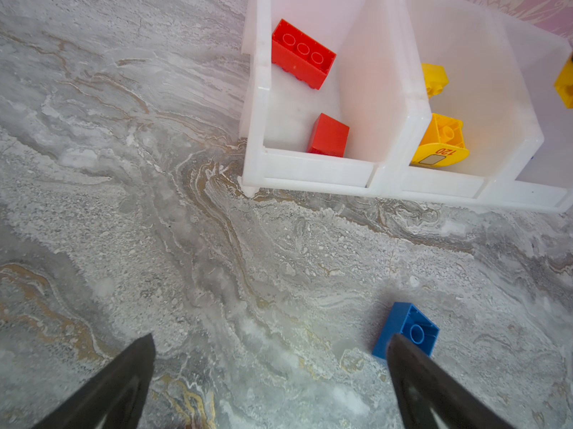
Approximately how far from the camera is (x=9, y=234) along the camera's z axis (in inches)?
5.76

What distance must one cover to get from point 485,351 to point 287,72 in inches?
12.70

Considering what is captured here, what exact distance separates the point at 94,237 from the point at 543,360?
0.428 meters

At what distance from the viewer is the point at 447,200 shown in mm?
237

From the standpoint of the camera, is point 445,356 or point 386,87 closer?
point 386,87

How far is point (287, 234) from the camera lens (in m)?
0.210

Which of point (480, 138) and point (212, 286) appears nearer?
point (212, 286)

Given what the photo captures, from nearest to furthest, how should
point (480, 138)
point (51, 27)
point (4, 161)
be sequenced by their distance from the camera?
point (4, 161) < point (51, 27) < point (480, 138)

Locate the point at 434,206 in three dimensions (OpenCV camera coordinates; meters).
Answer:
(0.159, -0.009, 0.273)

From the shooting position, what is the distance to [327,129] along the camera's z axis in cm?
22.8

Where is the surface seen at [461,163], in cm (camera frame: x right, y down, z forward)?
(18.2, -5.0, 26.5)

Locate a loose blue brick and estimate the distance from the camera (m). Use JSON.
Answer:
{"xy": [410, 329], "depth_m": 0.200}

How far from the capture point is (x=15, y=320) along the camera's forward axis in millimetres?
138

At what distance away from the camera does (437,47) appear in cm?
27.7

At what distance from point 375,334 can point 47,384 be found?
23.1 centimetres

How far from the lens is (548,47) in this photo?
0.950 feet

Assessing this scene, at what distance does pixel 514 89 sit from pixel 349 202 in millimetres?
172

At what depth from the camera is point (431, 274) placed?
9.78 inches
